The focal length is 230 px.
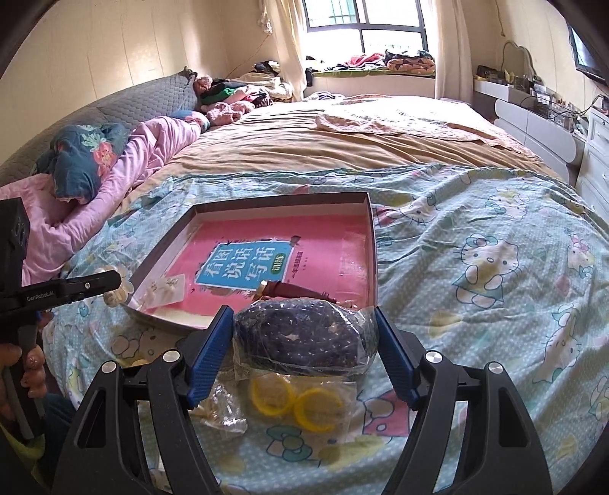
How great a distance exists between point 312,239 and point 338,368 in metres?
0.238

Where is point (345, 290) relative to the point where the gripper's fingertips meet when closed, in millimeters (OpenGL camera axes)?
(44, -5, -110)

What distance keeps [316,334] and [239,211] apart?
0.321 meters

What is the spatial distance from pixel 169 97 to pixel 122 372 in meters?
2.156

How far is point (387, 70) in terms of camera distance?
6.320ft

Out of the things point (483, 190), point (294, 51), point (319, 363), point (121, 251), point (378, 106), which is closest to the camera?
point (319, 363)

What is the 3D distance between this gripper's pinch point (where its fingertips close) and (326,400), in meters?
0.074

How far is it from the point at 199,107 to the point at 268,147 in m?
1.700

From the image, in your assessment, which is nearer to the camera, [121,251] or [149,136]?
[121,251]

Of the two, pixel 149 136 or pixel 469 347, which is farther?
pixel 149 136

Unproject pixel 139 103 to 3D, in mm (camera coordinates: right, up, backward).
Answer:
(-1228, 1111, -1170)

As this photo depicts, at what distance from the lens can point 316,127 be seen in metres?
0.780

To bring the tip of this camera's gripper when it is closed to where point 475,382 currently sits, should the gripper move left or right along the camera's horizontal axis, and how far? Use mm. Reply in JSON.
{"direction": "right", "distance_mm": 61}

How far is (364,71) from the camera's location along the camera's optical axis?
201.6 centimetres

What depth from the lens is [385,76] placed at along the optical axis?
197.2cm

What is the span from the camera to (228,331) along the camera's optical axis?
0.341 ft

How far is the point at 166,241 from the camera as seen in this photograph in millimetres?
328

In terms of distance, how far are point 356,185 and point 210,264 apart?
27.4 centimetres

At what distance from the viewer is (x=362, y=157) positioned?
50.6 cm

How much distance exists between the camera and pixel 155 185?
0.707m

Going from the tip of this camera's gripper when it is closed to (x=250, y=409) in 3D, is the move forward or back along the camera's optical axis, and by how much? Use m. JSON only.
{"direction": "forward", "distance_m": 0.029}

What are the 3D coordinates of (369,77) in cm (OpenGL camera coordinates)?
(76.8, 198.2, -204.3)

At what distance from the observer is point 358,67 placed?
2095mm

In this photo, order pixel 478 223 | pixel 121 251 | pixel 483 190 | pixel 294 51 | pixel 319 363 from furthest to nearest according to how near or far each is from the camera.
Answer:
pixel 294 51 → pixel 121 251 → pixel 483 190 → pixel 478 223 → pixel 319 363

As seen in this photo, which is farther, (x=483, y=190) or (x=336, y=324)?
(x=483, y=190)

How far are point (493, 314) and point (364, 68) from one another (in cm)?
294.1

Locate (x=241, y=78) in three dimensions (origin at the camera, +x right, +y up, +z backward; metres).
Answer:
(-0.643, 1.817, -1.915)
